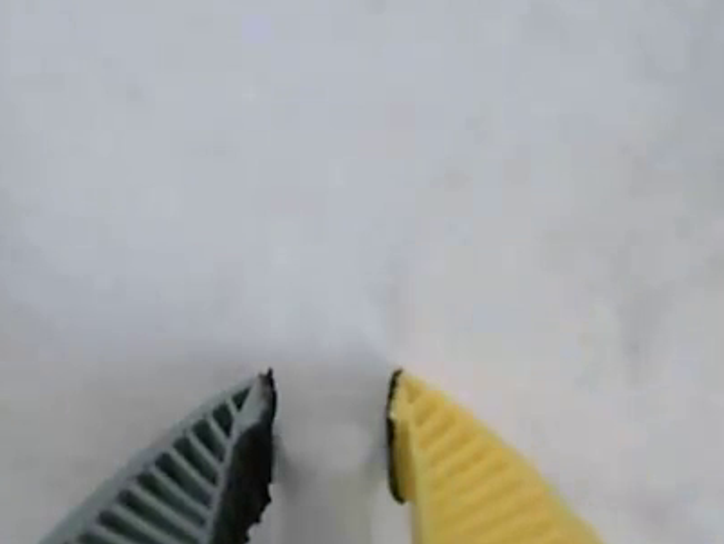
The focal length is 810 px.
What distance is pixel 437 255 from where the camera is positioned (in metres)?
0.153

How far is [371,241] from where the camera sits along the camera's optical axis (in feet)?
0.506

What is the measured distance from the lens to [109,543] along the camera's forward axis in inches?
3.66

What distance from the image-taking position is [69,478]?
0.161 metres

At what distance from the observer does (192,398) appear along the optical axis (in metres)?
0.159

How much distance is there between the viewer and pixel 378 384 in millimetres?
152

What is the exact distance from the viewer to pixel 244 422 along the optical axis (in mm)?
120

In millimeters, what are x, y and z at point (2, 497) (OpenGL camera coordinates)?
(-72, -45, -162)

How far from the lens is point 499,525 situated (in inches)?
4.01

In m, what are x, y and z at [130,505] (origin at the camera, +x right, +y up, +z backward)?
(-0.029, -0.029, -0.102)

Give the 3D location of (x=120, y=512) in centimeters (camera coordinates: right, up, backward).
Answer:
(-2.9, -2.9, -9.8)

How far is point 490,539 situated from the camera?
0.327 ft
